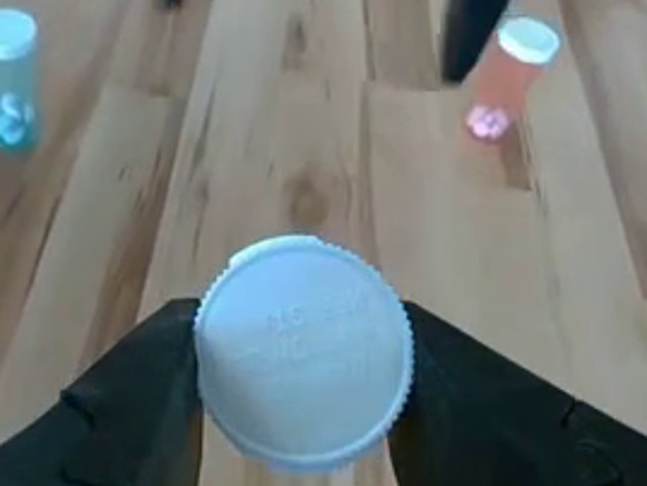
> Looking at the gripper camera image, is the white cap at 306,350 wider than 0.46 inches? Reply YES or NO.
YES
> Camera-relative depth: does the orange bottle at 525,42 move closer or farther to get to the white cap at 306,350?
closer
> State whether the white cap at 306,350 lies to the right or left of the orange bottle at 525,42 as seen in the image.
left
